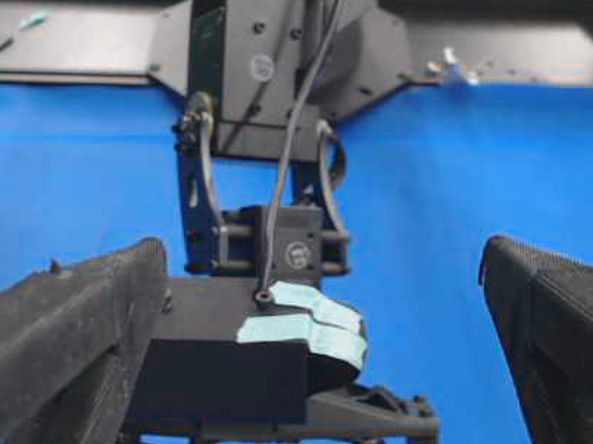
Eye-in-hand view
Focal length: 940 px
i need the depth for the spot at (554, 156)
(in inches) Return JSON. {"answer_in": 26.9}
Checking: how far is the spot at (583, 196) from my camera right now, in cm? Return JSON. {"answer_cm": 64.9}
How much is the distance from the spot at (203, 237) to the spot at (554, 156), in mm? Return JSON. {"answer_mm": 414}
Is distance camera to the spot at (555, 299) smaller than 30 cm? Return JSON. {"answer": true}
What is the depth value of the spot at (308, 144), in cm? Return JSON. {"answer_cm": 36.9}
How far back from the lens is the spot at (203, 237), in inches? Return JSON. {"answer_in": 13.3}
